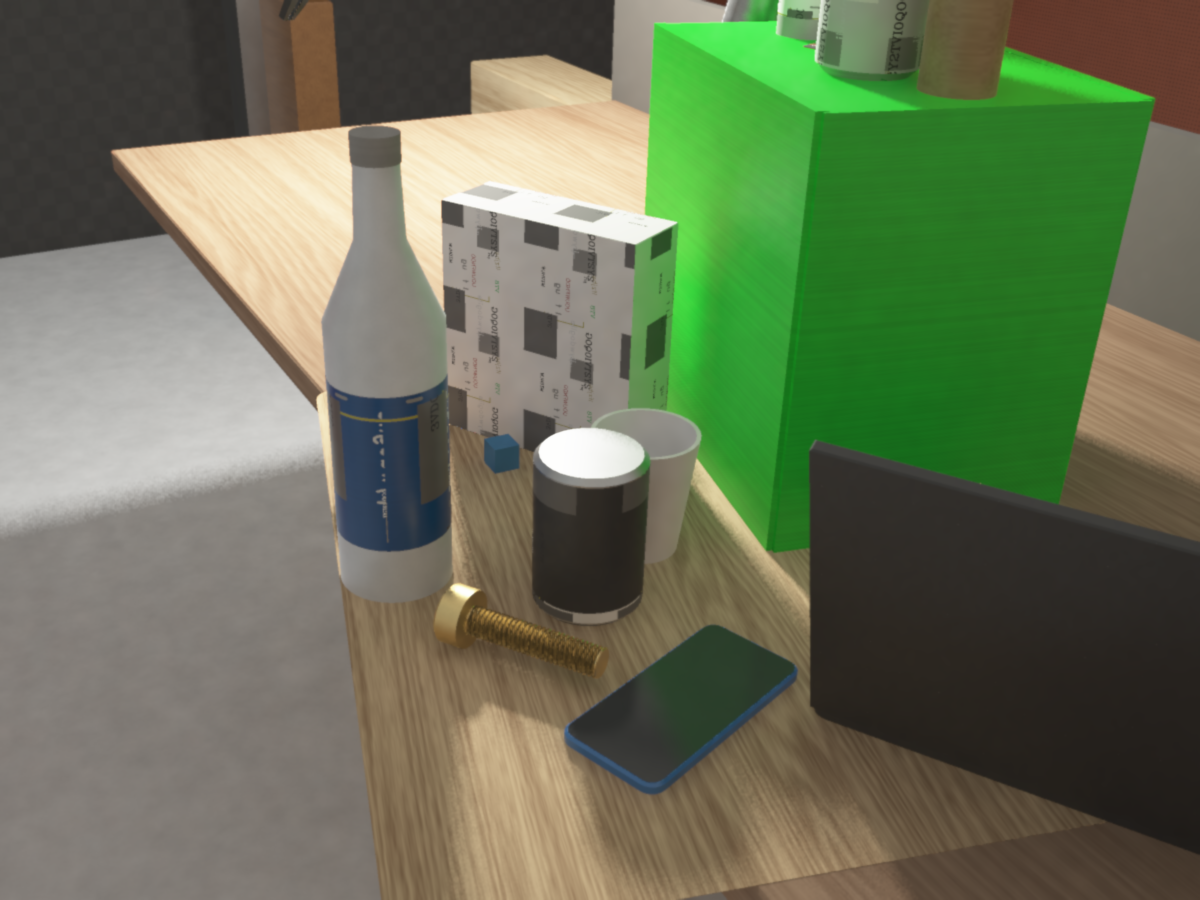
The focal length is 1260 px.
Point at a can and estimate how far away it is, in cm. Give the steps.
Pixel: (589, 525)
Endpoints: (588, 625), (592, 429)
Size in the image = √((592 - 588)² + (625 - 429)²) = 196 px
Real size ≈ 12.6 cm
Distance from the camera = focal length · real size / size in the image = 1260 · 12.6 / 196 = 81.0 cm
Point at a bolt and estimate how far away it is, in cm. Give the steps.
Pixel: (477, 622)
Endpoints: (437, 608), (606, 664)
Size in the image = √((606 - 437)² + (664 - 608)²) = 178 px
Real size ≈ 11.1 cm
Distance from the camera = focal length · real size / size in the image = 1260 · 11.1 / 178 = 78.6 cm
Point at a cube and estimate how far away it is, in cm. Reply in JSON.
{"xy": [501, 453], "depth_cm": 98.0}
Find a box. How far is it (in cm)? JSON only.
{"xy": [553, 311], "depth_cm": 95.1}
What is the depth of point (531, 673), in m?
0.768
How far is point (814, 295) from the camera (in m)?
0.807
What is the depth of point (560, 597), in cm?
80.3
